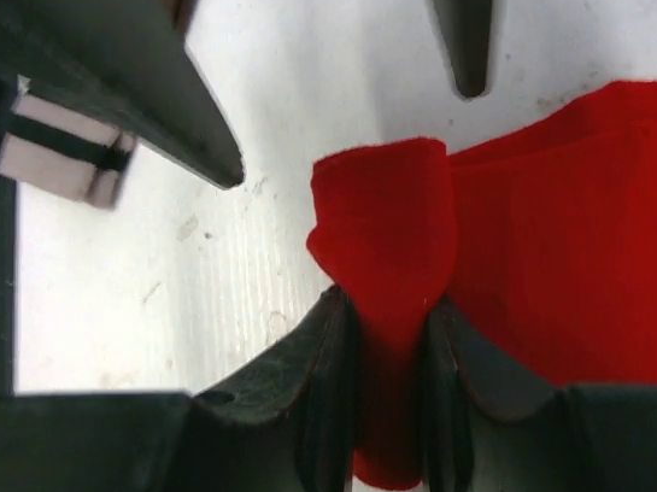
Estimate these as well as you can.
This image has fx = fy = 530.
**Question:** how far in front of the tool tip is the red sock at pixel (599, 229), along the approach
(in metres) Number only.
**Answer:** 0.007

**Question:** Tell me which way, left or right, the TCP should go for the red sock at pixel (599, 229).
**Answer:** right

